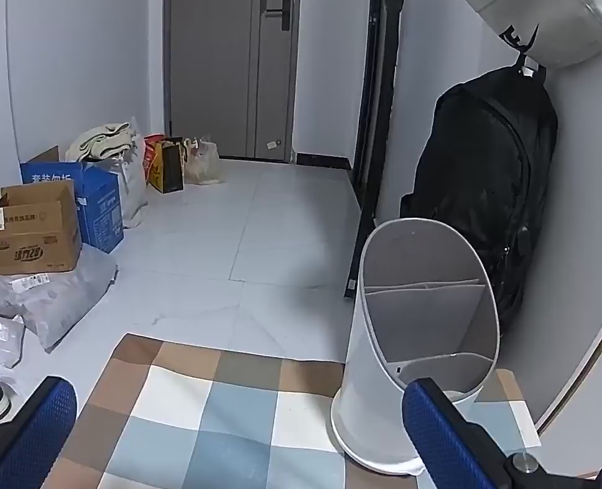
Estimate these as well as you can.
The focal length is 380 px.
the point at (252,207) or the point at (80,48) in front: The point at (80,48)
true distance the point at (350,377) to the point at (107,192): 119.5 centimeters
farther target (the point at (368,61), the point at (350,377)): The point at (368,61)
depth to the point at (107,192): 119.5 centimeters
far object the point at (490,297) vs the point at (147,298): The point at (147,298)
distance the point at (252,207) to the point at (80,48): 108.4 centimeters
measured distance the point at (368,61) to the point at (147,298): 177.0 centimeters
